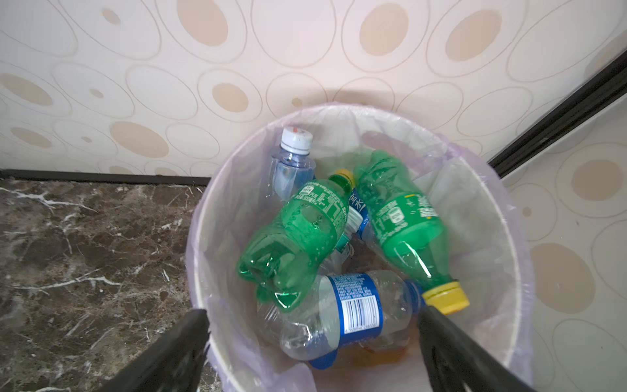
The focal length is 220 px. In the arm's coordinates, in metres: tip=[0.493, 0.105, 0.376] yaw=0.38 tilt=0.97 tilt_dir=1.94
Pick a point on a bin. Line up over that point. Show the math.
Bin: pixel (490, 262)
Going straight down, the gripper lands at: (308, 321)
Offset right in the picture: about 0.157 m
Offset up in the picture: about 0.041 m
Picture right, in the arm's axes = (cos(yaw), sin(yaw)) = (cos(0.38), sin(0.38)) = (0.929, 0.371)
Picture up, in the arm's axes = (-sin(yaw), cos(yaw)) = (-0.371, 0.929)
Move = offset right * picture right + offset up * picture up = 0.157 * (0.929, 0.371) + 0.041 * (-0.371, 0.929) = (0.131, 0.096) m
Goal = tip + move = (0.493, 0.105) + (0.131, 0.096) = (0.624, 0.201) m
Length of the move = sqrt(0.131^2 + 0.096^2) = 0.162 m
Lined up to begin with (within 0.02 m)? 0.162 >= 0.02, so no
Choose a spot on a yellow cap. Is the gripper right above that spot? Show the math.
Yellow cap: pixel (447, 297)
Going straight down, the gripper lands at: (308, 321)
Offset right in the picture: about 0.107 m
Offset up in the picture: about 0.013 m
Picture right, in the arm's axes = (cos(yaw), sin(yaw)) = (cos(0.38), sin(0.38)) = (0.929, 0.371)
Picture up, in the arm's axes = (-sin(yaw), cos(yaw)) = (-0.371, 0.929)
Move = offset right * picture right + offset up * picture up = 0.107 * (0.929, 0.371) + 0.013 * (-0.371, 0.929) = (0.095, 0.052) m
Goal = tip + move = (0.493, 0.105) + (0.095, 0.052) = (0.588, 0.157) m
Length of the move = sqrt(0.095^2 + 0.052^2) = 0.108 m
Lined up (within 0.02 m)? 0.108 >= 0.02, so no
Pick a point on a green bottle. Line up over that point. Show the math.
Green bottle: pixel (410, 230)
Going straight down, the gripper lands at: (308, 321)
Offset right in the picture: about 0.088 m
Offset up in the picture: about 0.064 m
Picture right, in the arm's axes = (cos(yaw), sin(yaw)) = (cos(0.38), sin(0.38)) = (0.929, 0.371)
Picture up, in the arm's axes = (-sin(yaw), cos(yaw)) = (-0.371, 0.929)
Move = offset right * picture right + offset up * picture up = 0.088 * (0.929, 0.371) + 0.064 * (-0.371, 0.929) = (0.058, 0.092) m
Goal = tip + move = (0.493, 0.105) + (0.058, 0.092) = (0.551, 0.197) m
Length of the move = sqrt(0.058^2 + 0.092^2) = 0.109 m
Lined up to begin with (within 0.02 m)? 0.109 >= 0.02, so no
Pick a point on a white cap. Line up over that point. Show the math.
White cap: pixel (297, 139)
Going straight down, the gripper lands at: (308, 321)
Offset right in the picture: about -0.013 m
Offset up in the picture: about 0.162 m
Picture right, in the arm's axes = (cos(yaw), sin(yaw)) = (cos(0.38), sin(0.38)) = (0.929, 0.371)
Picture up, in the arm's axes = (-sin(yaw), cos(yaw)) = (-0.371, 0.929)
Move = offset right * picture right + offset up * picture up = -0.013 * (0.929, 0.371) + 0.162 * (-0.371, 0.929) = (-0.072, 0.146) m
Goal = tip + move = (0.493, 0.105) + (-0.072, 0.146) = (0.421, 0.251) m
Length of the move = sqrt((-0.072)^2 + 0.146^2) = 0.163 m
Lined up to begin with (within 0.02 m)? 0.163 >= 0.02, so no
